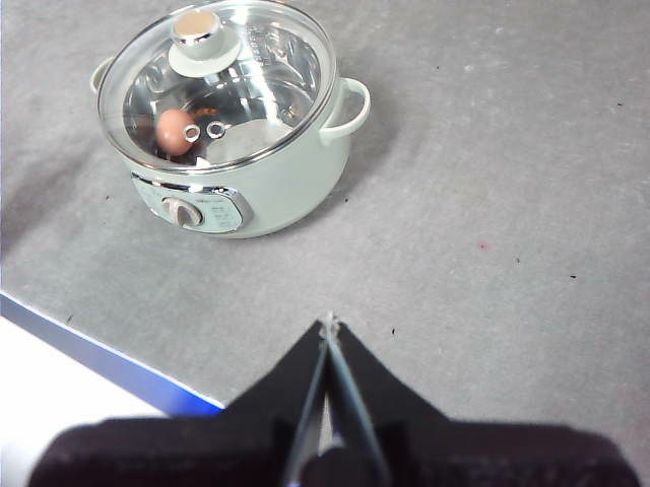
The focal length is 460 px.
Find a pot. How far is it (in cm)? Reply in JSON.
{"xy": [275, 172], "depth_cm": 41.9}
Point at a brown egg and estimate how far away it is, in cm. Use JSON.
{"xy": [175, 131], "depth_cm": 48.7}
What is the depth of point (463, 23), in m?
0.640
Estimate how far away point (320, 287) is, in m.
0.477
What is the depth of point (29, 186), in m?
0.589
